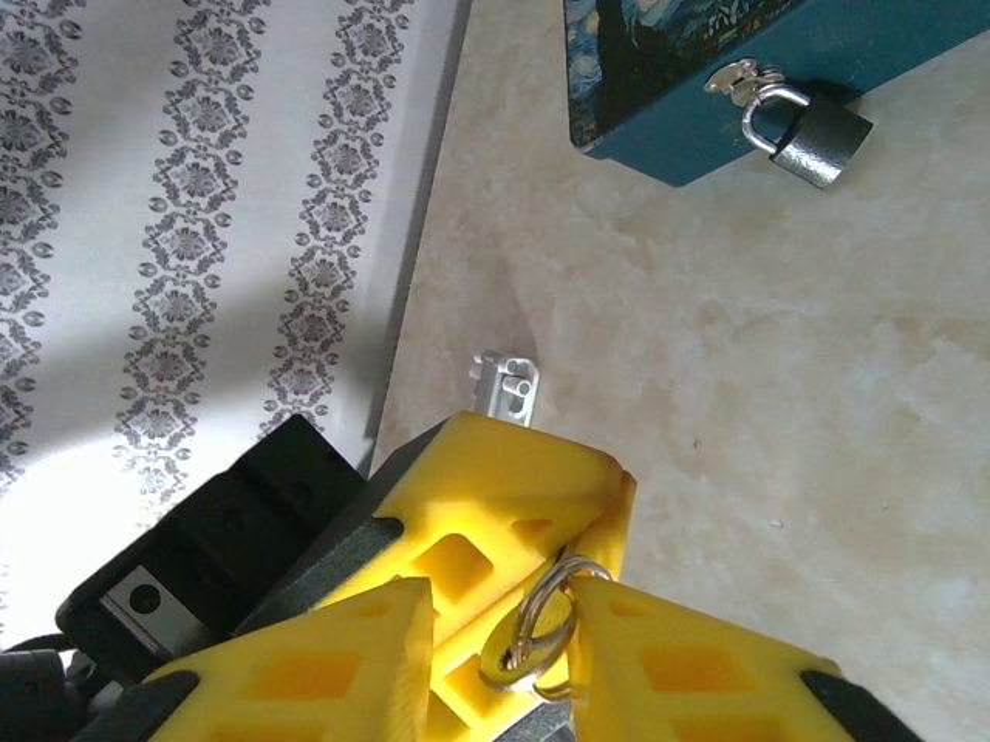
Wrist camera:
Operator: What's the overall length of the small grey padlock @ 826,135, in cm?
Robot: About 4.9 cm.
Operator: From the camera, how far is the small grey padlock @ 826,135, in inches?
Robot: About 10.2 in.
